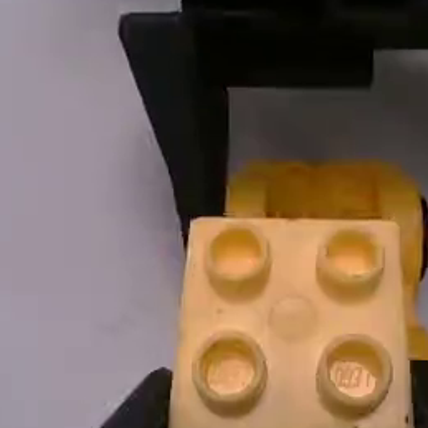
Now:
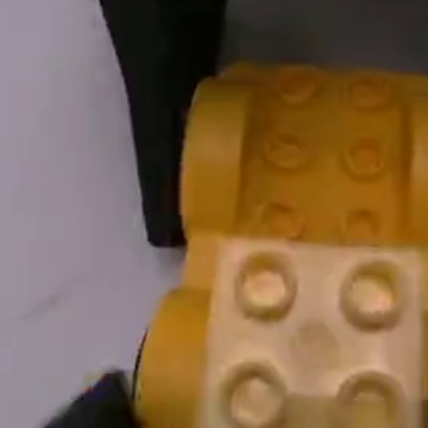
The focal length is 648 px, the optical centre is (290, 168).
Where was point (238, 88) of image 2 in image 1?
[257, 180]
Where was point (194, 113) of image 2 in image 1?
[226, 191]
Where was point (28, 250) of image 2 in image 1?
[101, 294]
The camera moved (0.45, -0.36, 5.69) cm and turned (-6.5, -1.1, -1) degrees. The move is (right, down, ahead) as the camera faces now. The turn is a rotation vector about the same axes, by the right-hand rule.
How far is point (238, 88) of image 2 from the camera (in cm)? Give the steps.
In image 1: (257, 180)
Lens distortion: small
Corrected for the turn = (257, 180) rotated by (6.5, 1.1, 1) degrees = (270, 106)
Parallax in x = 270 - 238 = 32 px
Pixels from centre = 270 - 290 = -20 px
Depth = (focal length * move right - pixels from centre * move ahead) / parallax = (648 * 0.45 - (-20) * 5.69) / 32 = (291.6 - (-113.8)) / 32 = 405.4 / 32 = 12.7 cm
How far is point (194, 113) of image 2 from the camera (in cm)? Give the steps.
In image 1: (226, 191)
Lens distortion: small
Corrected for the turn = (226, 191) rotated by (6.5, 1.1, 1) degrees = (239, 116)
Parallax in x = 239 - 194 = 45 px
Pixels from centre = 239 - 290 = -51 px
Depth = (focal length * move right - pixels from centre * move ahead) / parallax = (648 * 0.45 - (-51) * 5.69) / 45 = (291.6 - (-290.19)) / 45 = 581.79 / 45 = 12.9 cm
